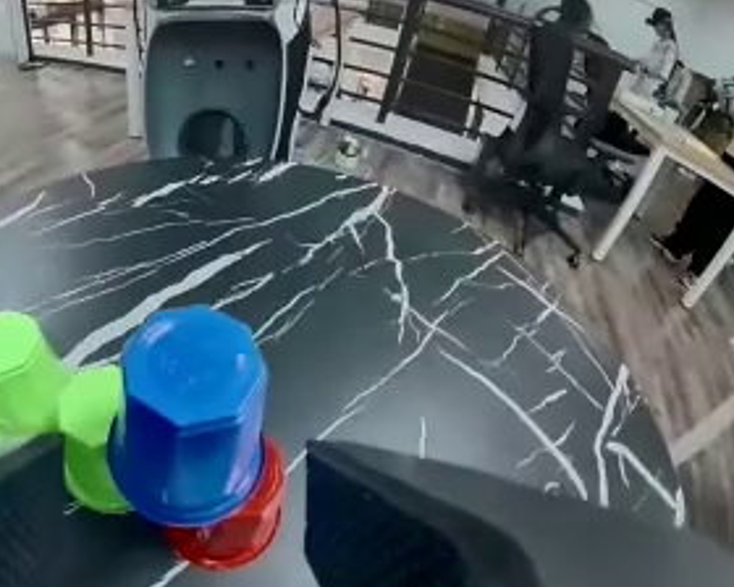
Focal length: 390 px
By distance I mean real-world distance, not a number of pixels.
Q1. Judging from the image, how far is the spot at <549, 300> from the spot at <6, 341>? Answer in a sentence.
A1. The segment joining the spot at <549, 300> and the spot at <6, 341> has a length of 53.4 centimeters.

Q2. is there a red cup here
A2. Yes.

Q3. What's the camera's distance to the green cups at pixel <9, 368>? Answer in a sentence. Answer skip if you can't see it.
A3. The depth of the green cups at pixel <9, 368> is 14.9 centimeters.

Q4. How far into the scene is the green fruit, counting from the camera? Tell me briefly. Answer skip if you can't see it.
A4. skip

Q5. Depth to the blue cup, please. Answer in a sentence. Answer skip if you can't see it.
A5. Looking through the camera, the blue cup is about 10.5 centimeters away.

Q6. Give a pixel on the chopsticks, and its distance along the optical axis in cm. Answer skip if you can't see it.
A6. skip

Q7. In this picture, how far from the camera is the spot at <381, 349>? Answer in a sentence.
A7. From the viewpoint of this photo, the spot at <381, 349> is 35.9 centimeters away.

